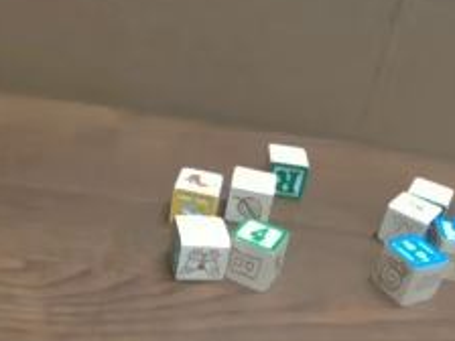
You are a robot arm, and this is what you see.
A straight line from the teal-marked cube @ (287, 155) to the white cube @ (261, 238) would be 12.8 centimeters long.
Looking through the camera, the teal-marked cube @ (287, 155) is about 50.8 centimeters away.
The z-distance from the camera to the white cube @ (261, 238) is 40.0 centimeters.
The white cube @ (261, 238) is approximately 3.0 centimeters in width.
